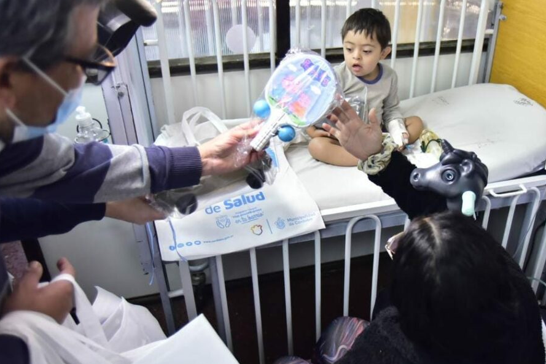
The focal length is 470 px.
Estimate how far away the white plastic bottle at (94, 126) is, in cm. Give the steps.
Edge pixels: (82, 105), (82, 142)
Physical size ~ 12.0 cm
Apparent size = 142 - 105 = 37 px
Distance = focal length * physical size / apparent size = 470 * 12.0 / 37 = 152.4 cm
